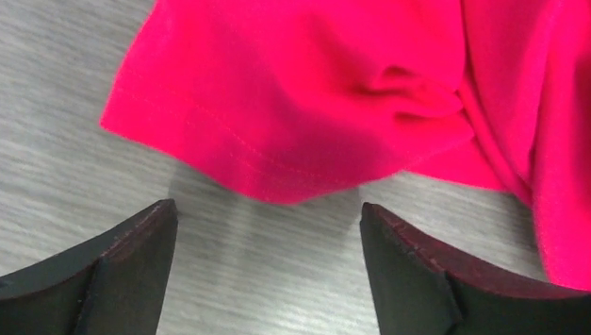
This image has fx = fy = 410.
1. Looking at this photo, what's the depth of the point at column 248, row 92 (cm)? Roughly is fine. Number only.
13
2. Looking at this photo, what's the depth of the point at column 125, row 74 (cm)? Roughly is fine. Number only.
13
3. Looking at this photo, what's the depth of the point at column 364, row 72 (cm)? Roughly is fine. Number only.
12
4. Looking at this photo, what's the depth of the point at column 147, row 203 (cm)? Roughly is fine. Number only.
15
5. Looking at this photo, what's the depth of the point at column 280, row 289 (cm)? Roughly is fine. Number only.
16
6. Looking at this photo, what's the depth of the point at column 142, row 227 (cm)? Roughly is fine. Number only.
11
